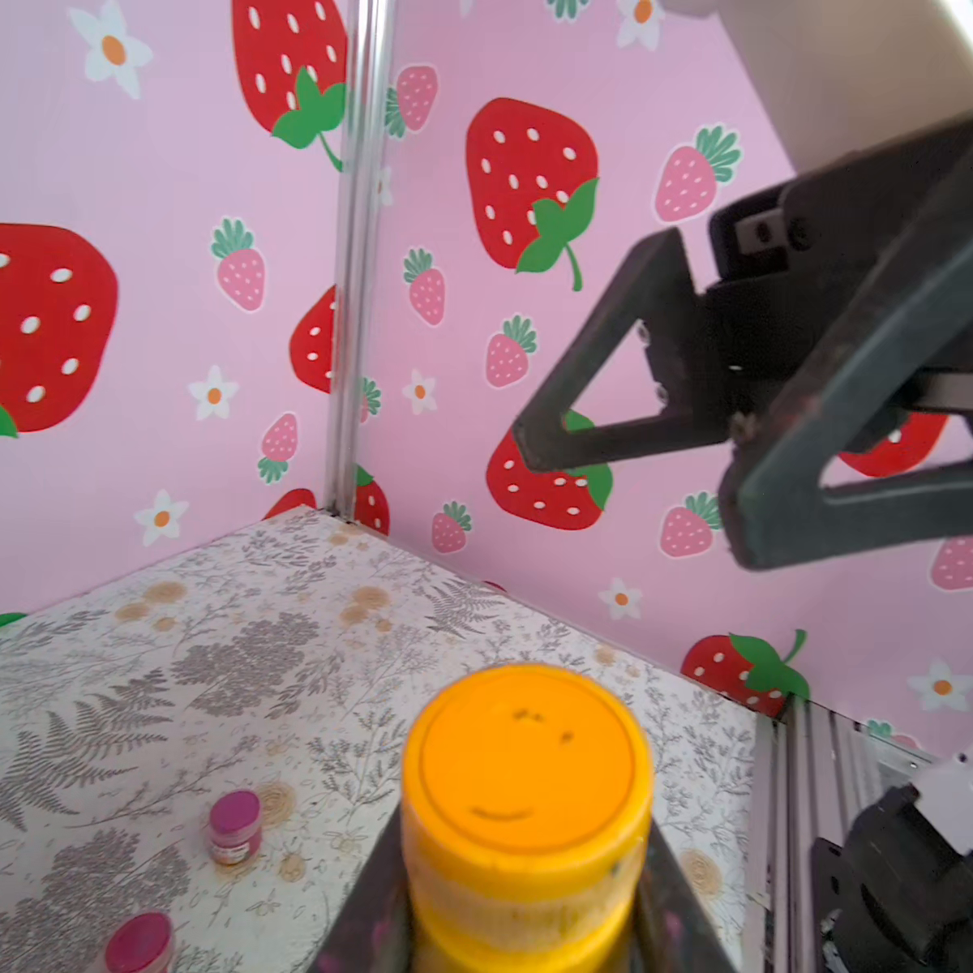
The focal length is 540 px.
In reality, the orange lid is 3.0 cm wide.
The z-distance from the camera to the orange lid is 6.6 cm.
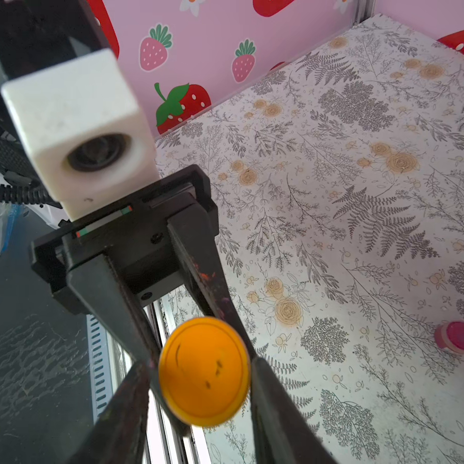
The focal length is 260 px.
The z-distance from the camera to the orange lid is 8.4 cm.
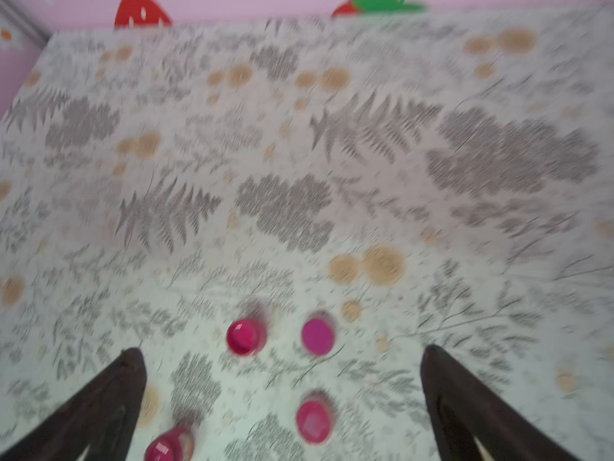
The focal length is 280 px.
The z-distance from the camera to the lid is 27.5 cm.
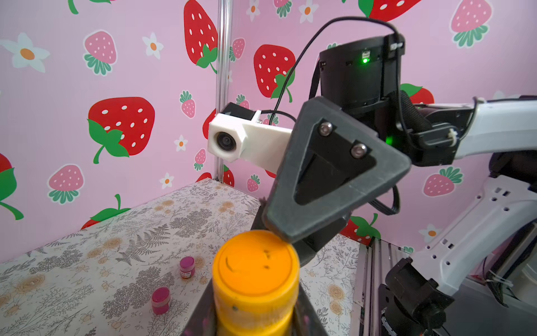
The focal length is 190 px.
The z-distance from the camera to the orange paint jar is 6.1 cm.
